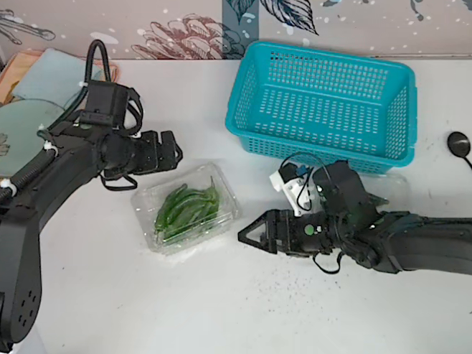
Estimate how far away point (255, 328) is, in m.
0.87
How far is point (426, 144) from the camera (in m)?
1.08
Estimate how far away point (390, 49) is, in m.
1.25
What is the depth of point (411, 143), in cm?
94.7
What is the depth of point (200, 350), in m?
0.83
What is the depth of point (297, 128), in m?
1.10
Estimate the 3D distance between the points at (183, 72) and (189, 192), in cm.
35.0
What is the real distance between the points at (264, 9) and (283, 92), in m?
0.19
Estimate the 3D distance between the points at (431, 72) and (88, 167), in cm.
86.1
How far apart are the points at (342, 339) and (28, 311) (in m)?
0.53
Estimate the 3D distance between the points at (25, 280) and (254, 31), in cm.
84.4
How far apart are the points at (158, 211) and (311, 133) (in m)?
0.36
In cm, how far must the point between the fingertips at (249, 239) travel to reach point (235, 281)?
8.2
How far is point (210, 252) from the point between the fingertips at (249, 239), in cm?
9.3
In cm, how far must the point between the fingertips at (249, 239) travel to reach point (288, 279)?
10.0
